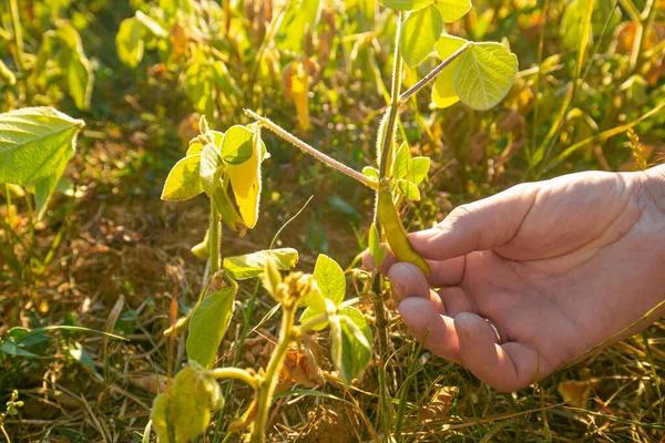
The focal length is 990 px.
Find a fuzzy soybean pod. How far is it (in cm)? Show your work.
Position in the image: (398, 234)
Endpoints: (379, 195), (426, 275)
Apparent size = √((426 − 379)² + (275 − 195)²) = 93 px
Physical size ≈ 4.8 cm
Depth = focal length × physical size / apparent size = 990 × 4.8 / 93 = 51.1 cm
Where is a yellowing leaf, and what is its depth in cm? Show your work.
Position in the image: (248, 182)
Endpoints: (247, 226), (256, 131)
Apparent size = √((256 − 247)² + (226 − 131)²) = 95 px
Physical size ≈ 4.7 cm
Depth = focal length × physical size / apparent size = 990 × 4.7 / 95 = 49.0 cm
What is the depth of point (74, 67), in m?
0.715
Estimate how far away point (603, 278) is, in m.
0.570
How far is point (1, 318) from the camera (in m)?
0.634
